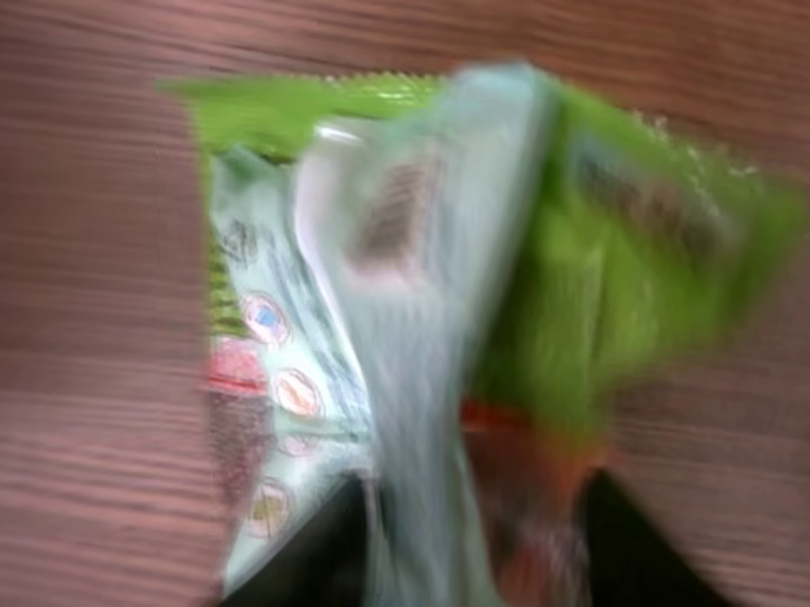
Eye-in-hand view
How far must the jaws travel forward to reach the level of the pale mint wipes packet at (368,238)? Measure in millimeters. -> About 51 millimeters.
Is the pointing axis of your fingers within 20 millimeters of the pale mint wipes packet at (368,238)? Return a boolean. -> False
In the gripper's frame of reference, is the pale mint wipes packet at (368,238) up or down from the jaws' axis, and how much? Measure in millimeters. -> Up: 30 millimeters.
